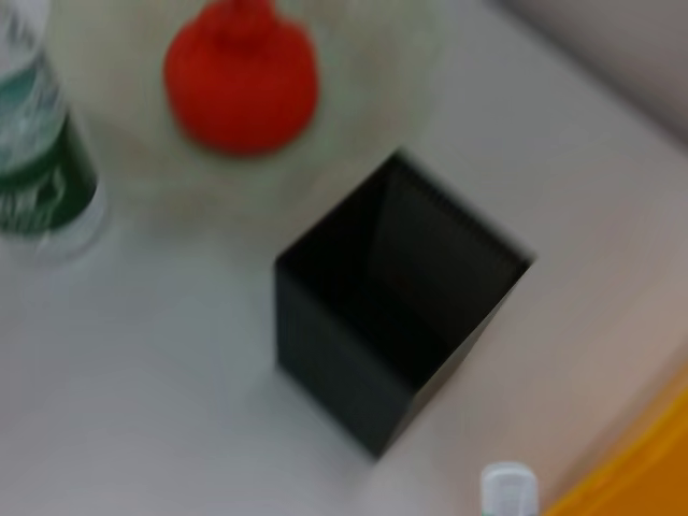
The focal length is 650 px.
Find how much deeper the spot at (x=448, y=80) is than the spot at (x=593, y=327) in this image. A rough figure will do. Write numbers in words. Seven centimetres
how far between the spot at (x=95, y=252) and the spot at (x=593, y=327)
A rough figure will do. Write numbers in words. Twenty-eight centimetres
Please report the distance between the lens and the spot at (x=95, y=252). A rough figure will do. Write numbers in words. Thirty-six centimetres
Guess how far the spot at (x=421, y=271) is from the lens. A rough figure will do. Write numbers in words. Thirty-one centimetres
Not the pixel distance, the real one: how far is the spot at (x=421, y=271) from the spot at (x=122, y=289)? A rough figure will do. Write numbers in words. Sixteen centimetres
